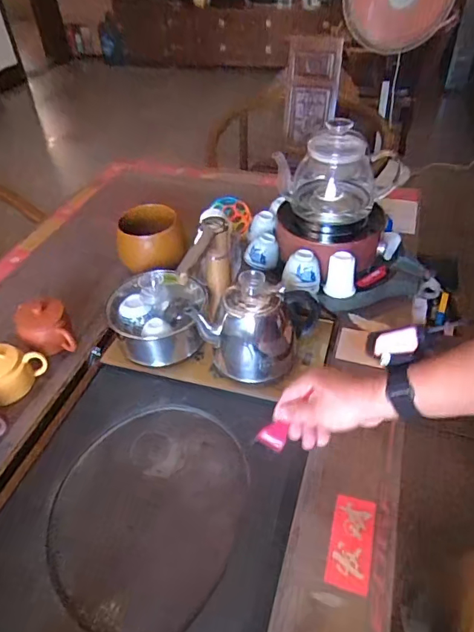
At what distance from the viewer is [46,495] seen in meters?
0.632

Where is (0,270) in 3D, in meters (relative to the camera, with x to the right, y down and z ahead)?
(-0.528, -0.100, 1.030)

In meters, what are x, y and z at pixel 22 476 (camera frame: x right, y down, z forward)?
(-0.300, 0.225, 0.646)

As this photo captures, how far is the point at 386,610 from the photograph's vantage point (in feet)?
1.594

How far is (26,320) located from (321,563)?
0.567 m

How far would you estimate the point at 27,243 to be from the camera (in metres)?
1.065

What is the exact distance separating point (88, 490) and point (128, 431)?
0.104 metres

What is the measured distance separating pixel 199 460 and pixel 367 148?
0.576 meters

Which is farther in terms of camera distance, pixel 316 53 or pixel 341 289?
pixel 316 53

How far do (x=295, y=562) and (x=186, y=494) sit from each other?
0.596 ft

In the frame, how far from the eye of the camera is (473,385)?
427 mm

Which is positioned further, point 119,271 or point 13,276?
point 119,271

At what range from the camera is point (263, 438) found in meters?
0.606

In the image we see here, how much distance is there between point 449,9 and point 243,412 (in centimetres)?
255.5

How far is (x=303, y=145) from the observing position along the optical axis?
7.168ft

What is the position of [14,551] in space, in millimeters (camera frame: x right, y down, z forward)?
(-274, 291, 570)

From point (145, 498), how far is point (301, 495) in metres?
0.216

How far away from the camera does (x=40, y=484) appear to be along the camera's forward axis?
0.642m

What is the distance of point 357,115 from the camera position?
2.148 metres

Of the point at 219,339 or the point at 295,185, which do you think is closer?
the point at 219,339

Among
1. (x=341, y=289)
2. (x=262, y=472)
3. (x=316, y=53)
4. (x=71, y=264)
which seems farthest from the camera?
(x=316, y=53)

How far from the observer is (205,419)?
71.8cm

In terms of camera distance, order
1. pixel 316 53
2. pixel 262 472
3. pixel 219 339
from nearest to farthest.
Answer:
1. pixel 262 472
2. pixel 219 339
3. pixel 316 53
